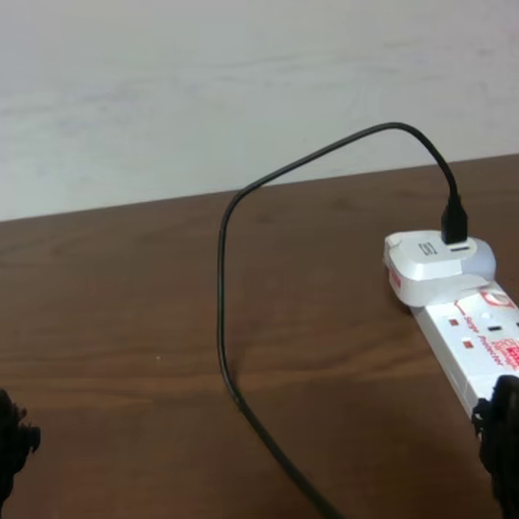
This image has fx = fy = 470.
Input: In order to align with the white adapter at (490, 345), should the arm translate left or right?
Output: right
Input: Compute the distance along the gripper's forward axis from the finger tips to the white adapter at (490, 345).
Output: 169 mm
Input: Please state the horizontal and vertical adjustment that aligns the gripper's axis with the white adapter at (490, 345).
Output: right by 154 mm, down by 98 mm
